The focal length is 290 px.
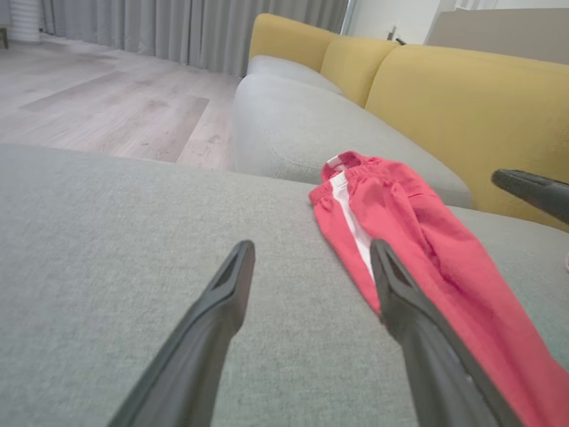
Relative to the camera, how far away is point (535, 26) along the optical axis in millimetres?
970

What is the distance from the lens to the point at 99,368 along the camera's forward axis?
0.143m

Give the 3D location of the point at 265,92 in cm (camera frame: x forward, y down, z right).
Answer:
(104.2, -42.5, -6.5)

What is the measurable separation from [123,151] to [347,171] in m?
1.140

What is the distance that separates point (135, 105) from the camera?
5.597ft

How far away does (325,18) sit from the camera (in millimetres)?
3174

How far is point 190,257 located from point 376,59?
166.4 cm

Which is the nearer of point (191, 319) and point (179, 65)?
point (191, 319)

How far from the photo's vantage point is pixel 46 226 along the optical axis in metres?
0.220

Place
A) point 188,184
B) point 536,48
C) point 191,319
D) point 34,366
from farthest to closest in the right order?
point 536,48
point 188,184
point 34,366
point 191,319

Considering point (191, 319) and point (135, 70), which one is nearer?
point (191, 319)

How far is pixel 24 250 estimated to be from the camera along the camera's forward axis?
197 mm

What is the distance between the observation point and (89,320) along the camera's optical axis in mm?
163

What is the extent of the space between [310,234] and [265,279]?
79 millimetres

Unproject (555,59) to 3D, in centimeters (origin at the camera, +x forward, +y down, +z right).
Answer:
(87.6, -52.1, 90.5)

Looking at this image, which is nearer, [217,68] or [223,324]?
[223,324]

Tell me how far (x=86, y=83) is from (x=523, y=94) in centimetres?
221.2

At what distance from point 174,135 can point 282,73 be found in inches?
30.88

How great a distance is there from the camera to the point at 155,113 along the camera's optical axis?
165.5cm

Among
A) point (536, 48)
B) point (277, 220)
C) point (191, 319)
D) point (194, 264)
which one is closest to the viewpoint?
point (191, 319)

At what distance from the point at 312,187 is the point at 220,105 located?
1919mm

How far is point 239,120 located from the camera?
1061 millimetres

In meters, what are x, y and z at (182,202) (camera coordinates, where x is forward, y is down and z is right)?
(0.283, -0.010, -0.095)
